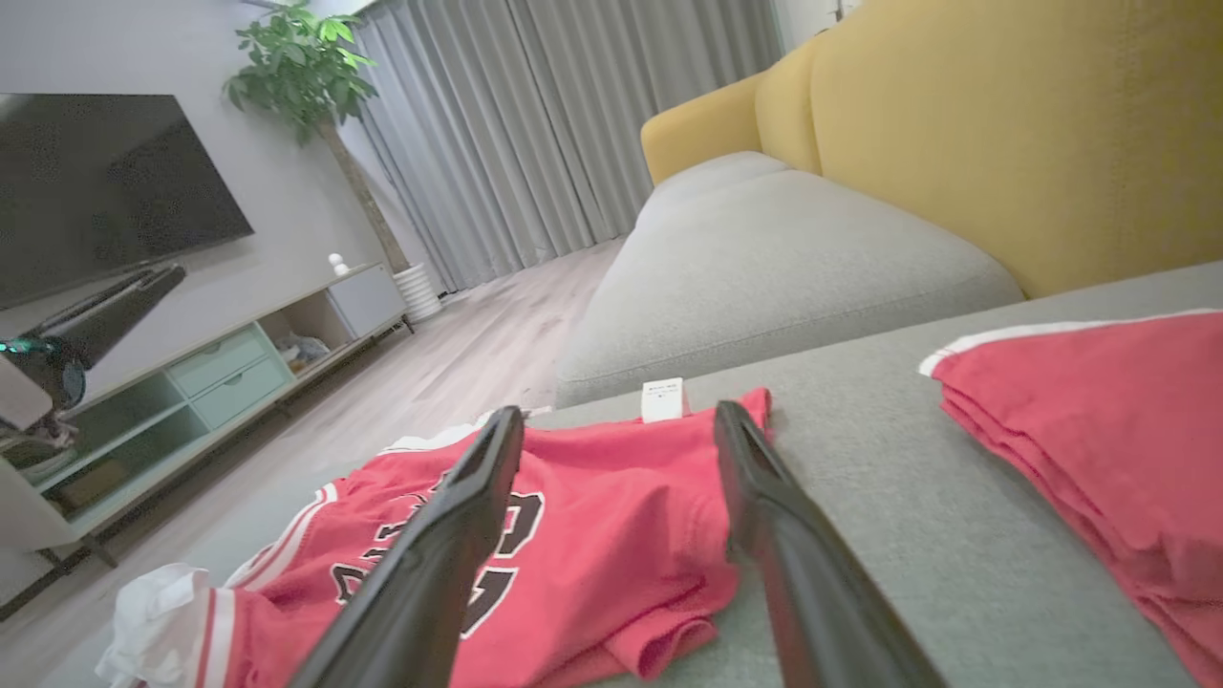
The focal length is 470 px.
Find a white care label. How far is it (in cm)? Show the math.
Location: (664, 397)
Edge pixels: (641, 403), (686, 396)
Size in pixels = √((686 - 641)² + (403 - 396)²) = 46 px
Actual size ≈ 2.8 cm
Depth = focal length · actual size / size in pixels = 470 · 2.8 / 46 = 28.6 cm
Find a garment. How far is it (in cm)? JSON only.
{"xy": [1084, 397], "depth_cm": 17.6}
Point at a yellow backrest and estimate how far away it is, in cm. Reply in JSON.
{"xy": [1017, 116], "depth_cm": 45.5}
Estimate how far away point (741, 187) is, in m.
1.307
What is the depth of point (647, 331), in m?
0.606
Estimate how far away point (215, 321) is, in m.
2.248
